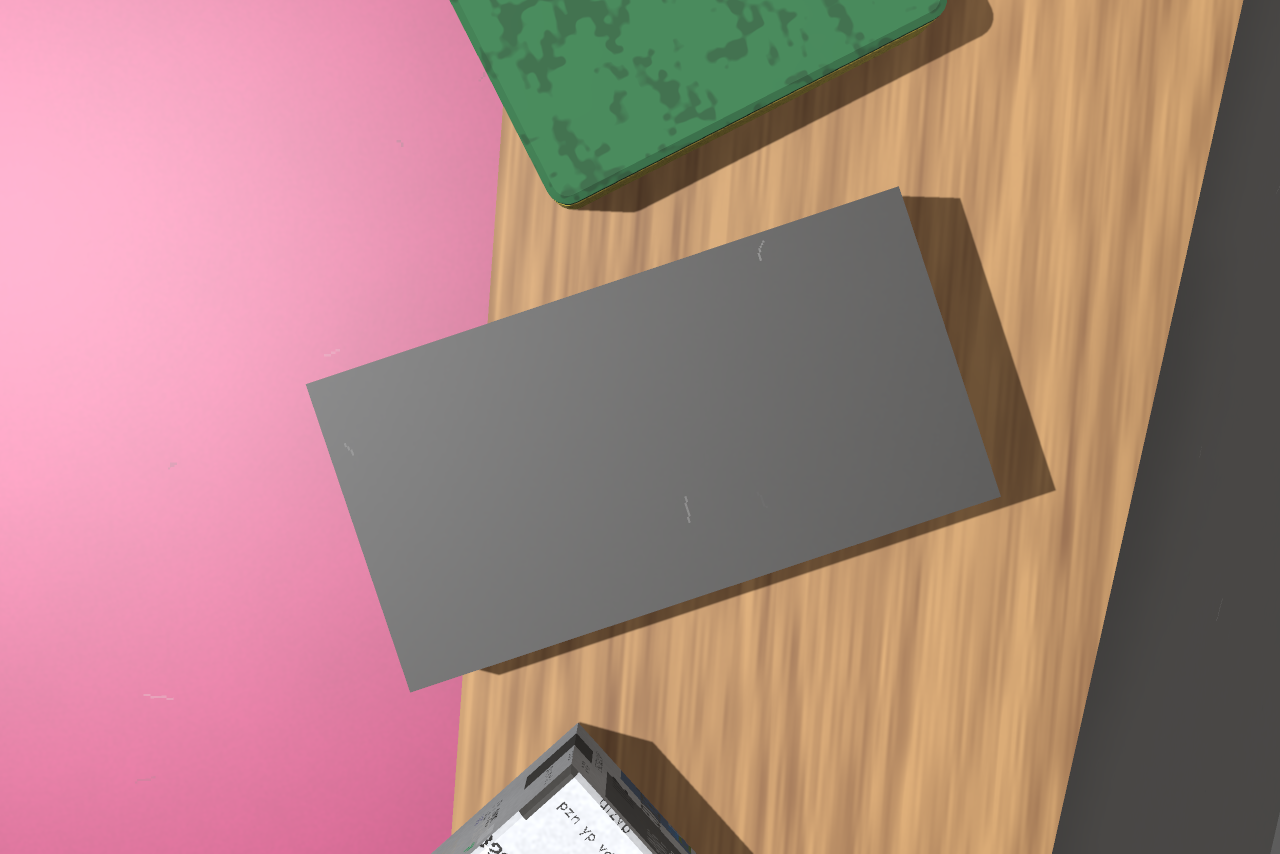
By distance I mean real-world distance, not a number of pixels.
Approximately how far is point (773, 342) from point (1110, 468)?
0.063m

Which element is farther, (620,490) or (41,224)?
(41,224)

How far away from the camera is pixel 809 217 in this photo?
0.372 meters

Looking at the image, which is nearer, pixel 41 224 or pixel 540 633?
pixel 540 633

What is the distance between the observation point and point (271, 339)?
0.411 meters

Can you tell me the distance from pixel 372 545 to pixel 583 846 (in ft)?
0.155

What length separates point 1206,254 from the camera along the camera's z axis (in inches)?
15.48

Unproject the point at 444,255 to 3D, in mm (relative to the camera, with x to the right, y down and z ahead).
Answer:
(-28, -24, 411)

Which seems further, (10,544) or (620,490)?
(10,544)

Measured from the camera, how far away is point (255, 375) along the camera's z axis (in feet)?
1.350

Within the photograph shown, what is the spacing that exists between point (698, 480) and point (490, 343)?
0.105ft

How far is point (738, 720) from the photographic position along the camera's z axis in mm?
411

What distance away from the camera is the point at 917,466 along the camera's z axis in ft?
1.226

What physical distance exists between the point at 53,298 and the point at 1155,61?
0.518 ft

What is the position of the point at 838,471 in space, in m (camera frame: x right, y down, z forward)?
(0.025, 0.006, 0.374)

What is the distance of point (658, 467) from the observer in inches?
14.71

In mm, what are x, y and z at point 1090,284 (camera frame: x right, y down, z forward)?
(63, -20, 408)

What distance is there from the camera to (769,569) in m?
0.374

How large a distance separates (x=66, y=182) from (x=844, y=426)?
118 mm

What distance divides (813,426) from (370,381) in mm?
57

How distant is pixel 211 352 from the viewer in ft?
1.349
